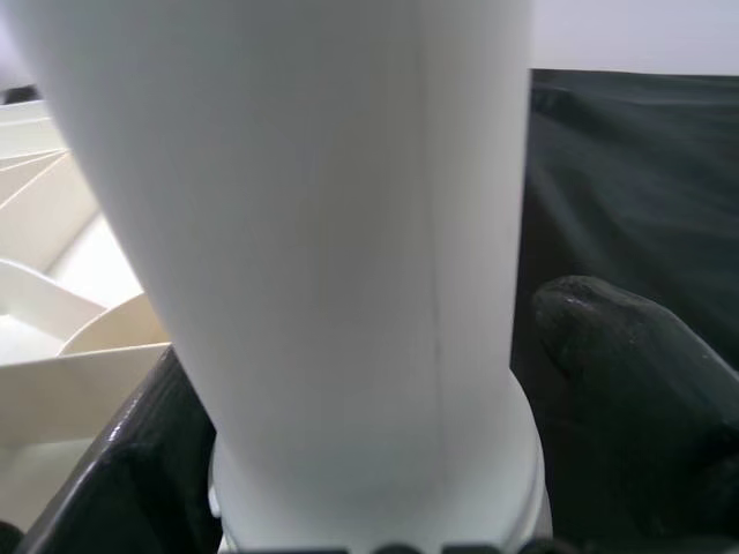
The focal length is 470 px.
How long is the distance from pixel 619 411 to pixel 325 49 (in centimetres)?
6.1

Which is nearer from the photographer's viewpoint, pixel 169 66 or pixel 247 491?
pixel 169 66

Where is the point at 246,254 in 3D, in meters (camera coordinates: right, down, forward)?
(-0.014, -0.002, 0.053)

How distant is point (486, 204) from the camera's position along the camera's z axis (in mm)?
52

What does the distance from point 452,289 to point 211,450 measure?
0.043 metres

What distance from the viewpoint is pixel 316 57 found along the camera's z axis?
4.1cm

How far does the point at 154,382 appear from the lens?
0.069 meters

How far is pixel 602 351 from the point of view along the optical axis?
7.2 centimetres

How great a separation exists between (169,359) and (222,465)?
1.8 centimetres

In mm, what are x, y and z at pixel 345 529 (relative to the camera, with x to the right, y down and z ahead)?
(-3, 35, 63)

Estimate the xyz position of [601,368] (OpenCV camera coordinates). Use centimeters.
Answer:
(3.5, 1.5, 7.2)

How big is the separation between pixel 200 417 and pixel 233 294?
0.023 metres

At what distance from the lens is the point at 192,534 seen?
0.063 metres

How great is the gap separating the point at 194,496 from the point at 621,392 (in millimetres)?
61

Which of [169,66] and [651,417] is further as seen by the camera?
[651,417]

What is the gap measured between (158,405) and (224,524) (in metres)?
0.019

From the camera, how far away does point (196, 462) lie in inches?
2.57

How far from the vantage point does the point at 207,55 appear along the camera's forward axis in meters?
0.042

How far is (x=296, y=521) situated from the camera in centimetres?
6.5

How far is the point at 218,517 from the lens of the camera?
0.066 meters
